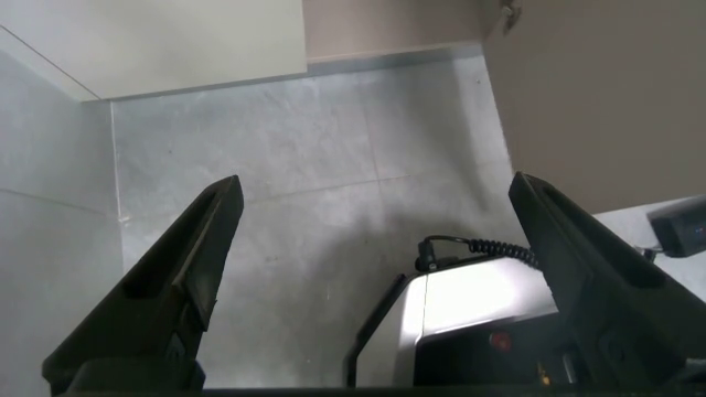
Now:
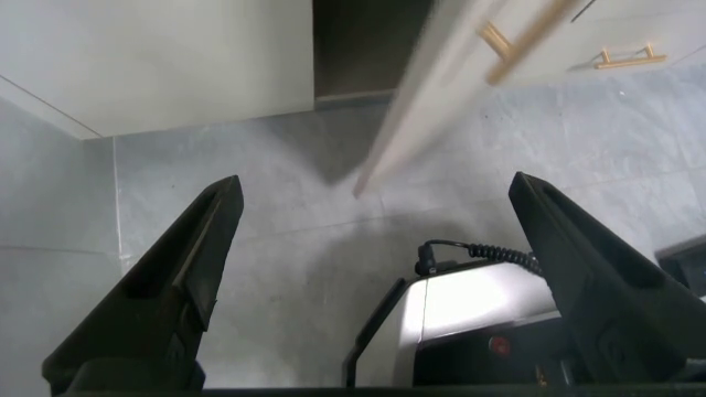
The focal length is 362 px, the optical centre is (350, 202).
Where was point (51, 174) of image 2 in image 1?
[49, 131]
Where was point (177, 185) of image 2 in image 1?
[174, 150]
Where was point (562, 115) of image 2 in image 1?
hidden
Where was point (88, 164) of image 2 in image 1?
[86, 127]
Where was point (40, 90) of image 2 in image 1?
[36, 41]
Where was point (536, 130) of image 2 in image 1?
hidden
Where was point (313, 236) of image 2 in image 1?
[309, 199]
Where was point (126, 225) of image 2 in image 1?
[125, 189]
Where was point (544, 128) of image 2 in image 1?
hidden
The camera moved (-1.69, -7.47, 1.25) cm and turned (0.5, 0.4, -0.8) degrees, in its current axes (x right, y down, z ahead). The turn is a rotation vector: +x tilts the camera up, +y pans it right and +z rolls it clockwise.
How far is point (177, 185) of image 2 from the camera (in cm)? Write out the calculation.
In image 1: (174, 150)
Lens distortion: small
With the camera's turn undone = (174, 150) rotated by (-0.5, -0.4, 0.8) degrees = (172, 151)
Shift in y = 151 - 185 = -34 px
Pixels from centre = 151 - 202 = -51 px
Depth = (focal length * move down - pixels from centre * move ahead) / shift = (362 * (-7.47) - (-51) * 1.25) / (-34) = (-2704.14 - (-63.75)) / (-34) = -2640.39 / (-34) = 77.7 cm
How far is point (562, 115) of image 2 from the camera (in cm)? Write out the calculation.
In image 1: hidden, so can't triangulate
Depth by eye: about 88.8 cm
